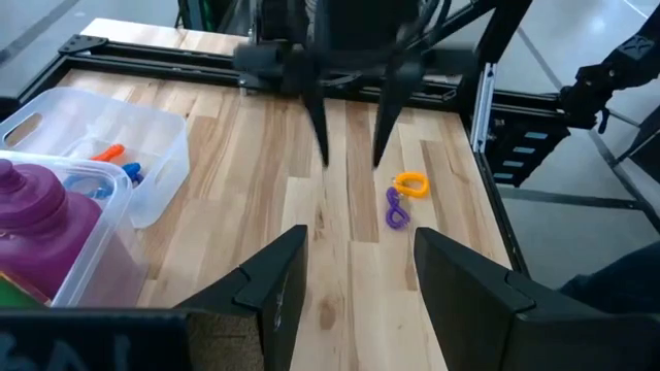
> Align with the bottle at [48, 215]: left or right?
left
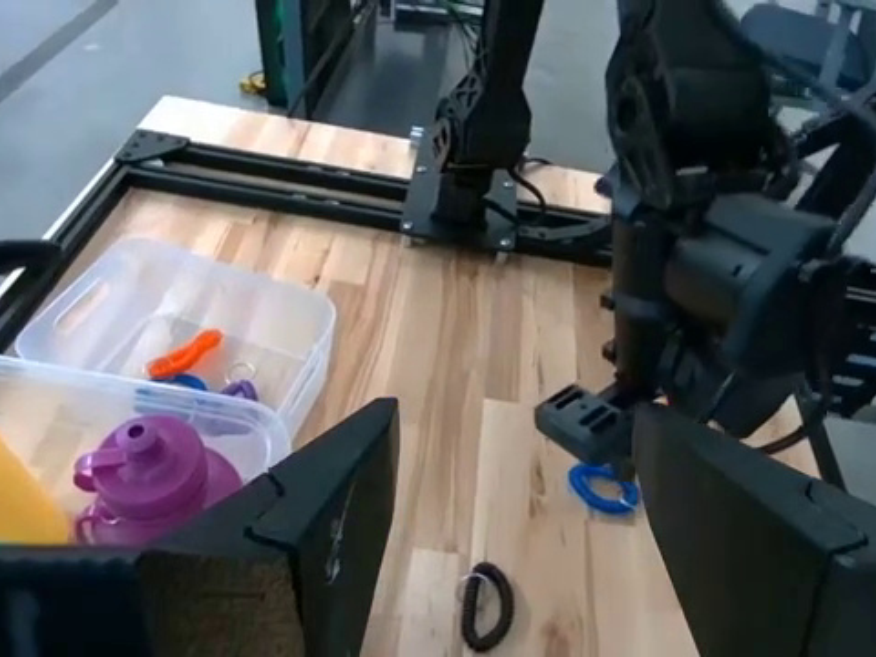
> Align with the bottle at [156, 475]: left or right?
left
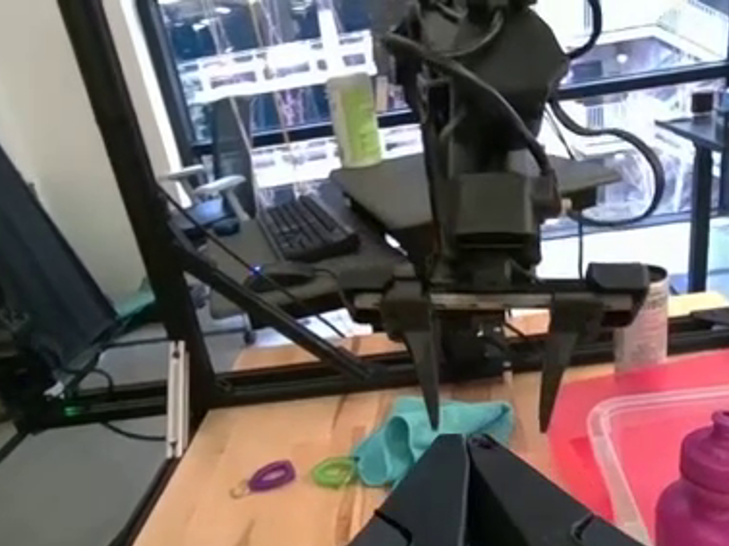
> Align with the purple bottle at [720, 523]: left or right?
right
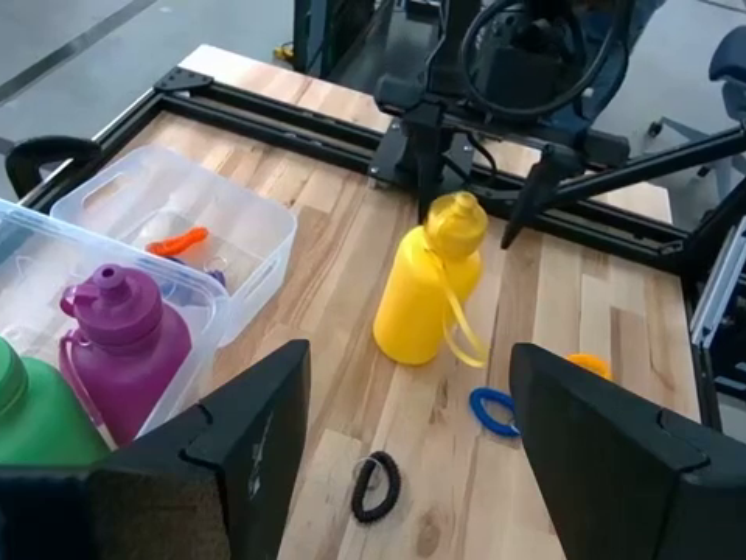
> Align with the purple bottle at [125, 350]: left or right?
left
